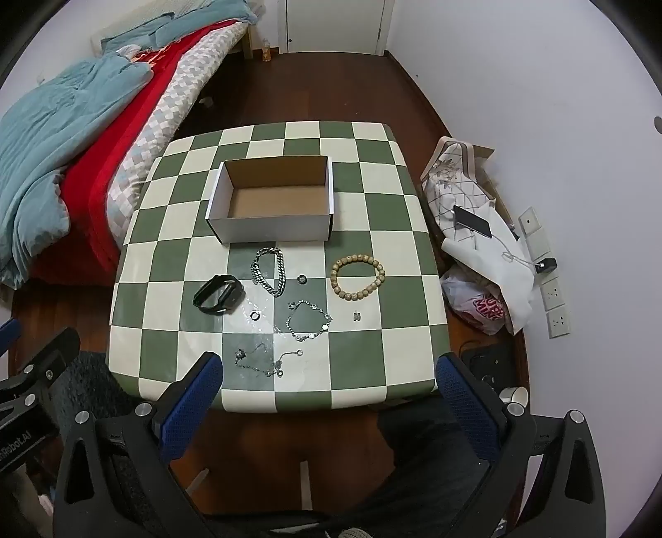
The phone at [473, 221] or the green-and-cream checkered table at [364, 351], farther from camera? the phone
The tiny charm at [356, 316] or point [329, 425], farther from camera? point [329, 425]
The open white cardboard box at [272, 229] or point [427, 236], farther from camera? point [427, 236]
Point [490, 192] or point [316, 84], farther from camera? point [316, 84]
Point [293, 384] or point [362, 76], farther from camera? point [362, 76]
